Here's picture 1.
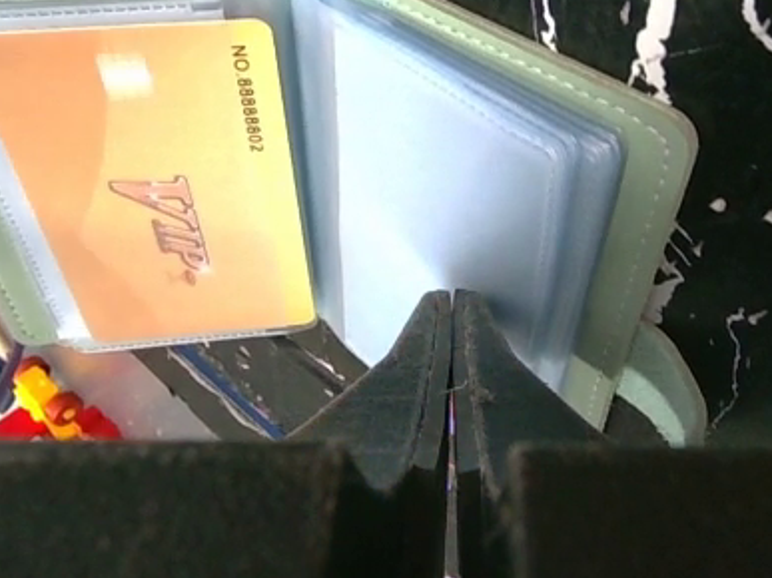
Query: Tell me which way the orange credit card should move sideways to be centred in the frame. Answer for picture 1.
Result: Right
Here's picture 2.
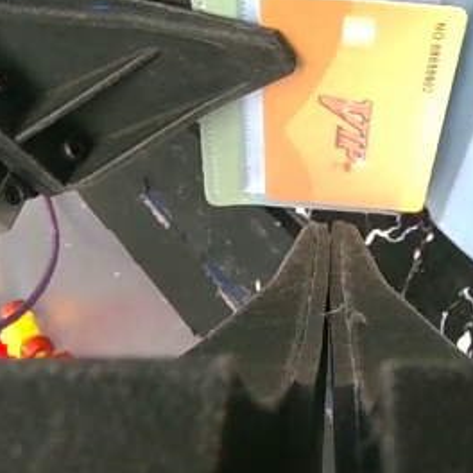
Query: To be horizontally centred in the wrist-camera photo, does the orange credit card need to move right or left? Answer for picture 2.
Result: Left
